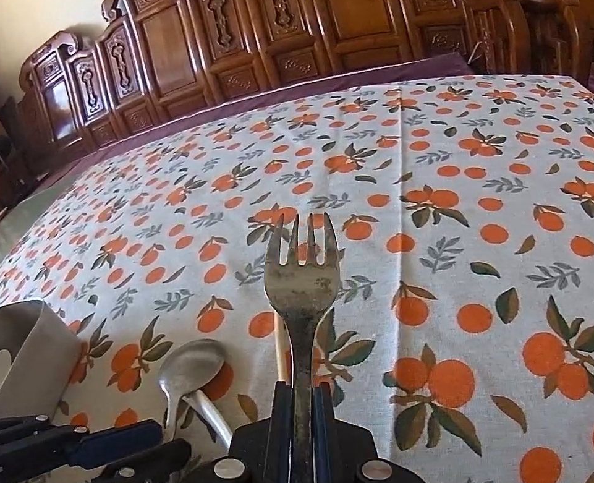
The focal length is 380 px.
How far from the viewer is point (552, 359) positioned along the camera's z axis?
0.158 m

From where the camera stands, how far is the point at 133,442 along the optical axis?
6.77 inches

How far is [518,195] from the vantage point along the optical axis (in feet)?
0.878

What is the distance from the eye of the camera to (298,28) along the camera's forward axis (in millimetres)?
1123

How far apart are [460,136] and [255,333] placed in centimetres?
29.3

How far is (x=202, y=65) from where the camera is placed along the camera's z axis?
4.166 ft

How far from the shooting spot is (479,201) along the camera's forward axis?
0.274 meters

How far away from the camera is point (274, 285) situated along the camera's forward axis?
133 mm

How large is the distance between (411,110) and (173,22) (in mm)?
1181

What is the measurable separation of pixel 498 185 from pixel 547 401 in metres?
0.193

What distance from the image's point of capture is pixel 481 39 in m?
0.817

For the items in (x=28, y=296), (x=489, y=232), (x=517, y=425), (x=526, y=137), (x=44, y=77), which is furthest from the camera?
(x=44, y=77)

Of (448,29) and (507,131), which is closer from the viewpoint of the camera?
(507,131)

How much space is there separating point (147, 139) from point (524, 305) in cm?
132.5

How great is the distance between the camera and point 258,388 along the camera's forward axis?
203 millimetres

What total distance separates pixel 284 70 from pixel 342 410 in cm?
123.1

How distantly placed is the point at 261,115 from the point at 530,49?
19.19 inches

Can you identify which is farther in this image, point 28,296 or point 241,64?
point 241,64

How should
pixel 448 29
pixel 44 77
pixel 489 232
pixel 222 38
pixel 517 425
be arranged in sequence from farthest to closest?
1. pixel 44 77
2. pixel 222 38
3. pixel 448 29
4. pixel 489 232
5. pixel 517 425

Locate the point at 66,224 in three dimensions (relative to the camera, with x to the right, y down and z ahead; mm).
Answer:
(-381, -41, 551)

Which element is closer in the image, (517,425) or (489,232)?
(517,425)

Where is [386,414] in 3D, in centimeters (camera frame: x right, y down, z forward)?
(4.4, 8.3, 16.7)

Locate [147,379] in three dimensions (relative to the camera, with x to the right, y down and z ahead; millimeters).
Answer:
(-103, 91, 232)
